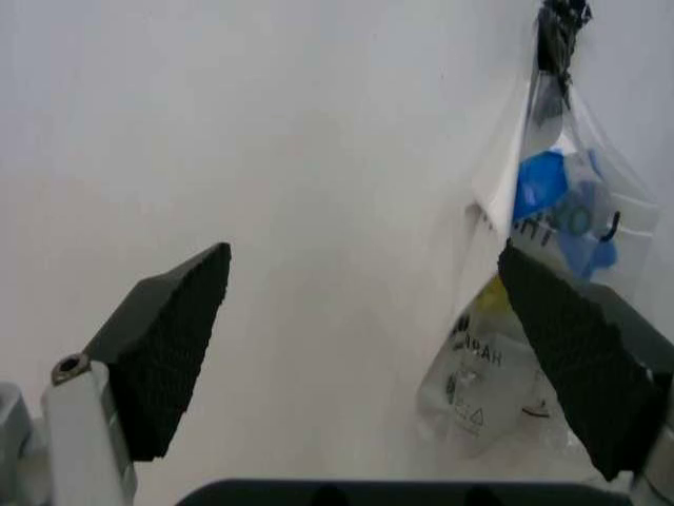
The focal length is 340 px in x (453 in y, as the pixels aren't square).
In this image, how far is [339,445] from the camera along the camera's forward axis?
51.2cm

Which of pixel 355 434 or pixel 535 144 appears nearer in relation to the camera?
pixel 535 144

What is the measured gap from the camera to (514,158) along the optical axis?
15.08 inches

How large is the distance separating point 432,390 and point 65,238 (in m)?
0.500

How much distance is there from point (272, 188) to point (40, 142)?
28.1 centimetres

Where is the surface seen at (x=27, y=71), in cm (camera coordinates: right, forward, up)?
(-35.9, 39.3, 15.8)

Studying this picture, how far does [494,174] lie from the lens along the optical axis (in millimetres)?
387

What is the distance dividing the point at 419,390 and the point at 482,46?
0.330 m

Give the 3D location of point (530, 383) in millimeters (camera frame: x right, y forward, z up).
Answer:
(262, 465, -132)

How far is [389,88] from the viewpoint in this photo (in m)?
0.418

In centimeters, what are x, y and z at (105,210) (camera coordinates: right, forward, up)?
(-29.3, 42.8, 4.1)

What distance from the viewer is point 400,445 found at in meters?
0.518

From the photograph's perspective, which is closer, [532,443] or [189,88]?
[189,88]

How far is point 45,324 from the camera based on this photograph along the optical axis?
45.2cm

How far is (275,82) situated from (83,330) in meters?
0.358

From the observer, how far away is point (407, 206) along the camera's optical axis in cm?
44.7

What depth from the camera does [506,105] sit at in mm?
428

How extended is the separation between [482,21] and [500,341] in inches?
11.72

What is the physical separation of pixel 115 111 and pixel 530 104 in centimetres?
49.7

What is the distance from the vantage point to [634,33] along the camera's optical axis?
16.63 inches

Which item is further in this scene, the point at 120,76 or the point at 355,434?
the point at 355,434
